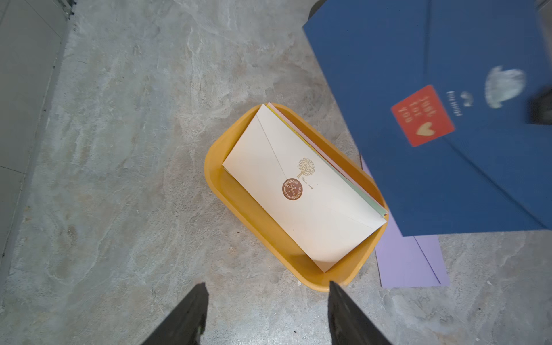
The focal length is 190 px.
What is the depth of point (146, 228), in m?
0.293
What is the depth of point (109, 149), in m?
0.322
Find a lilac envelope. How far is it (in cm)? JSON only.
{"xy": [411, 262], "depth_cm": 30.4}
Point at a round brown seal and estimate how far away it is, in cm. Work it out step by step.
Pixel: (292, 188)
Edge pixels: (287, 179), (297, 198)
Size in pixels = √((297 - 287)² + (198 - 179)²) = 21 px
Real size ≈ 3.0 cm
Distance from the camera = focal length × real size / size in pixels = 190 × 3.0 / 21 = 27.1 cm
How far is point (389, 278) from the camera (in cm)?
29.6
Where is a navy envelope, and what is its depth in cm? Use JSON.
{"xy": [470, 182], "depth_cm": 14.9}
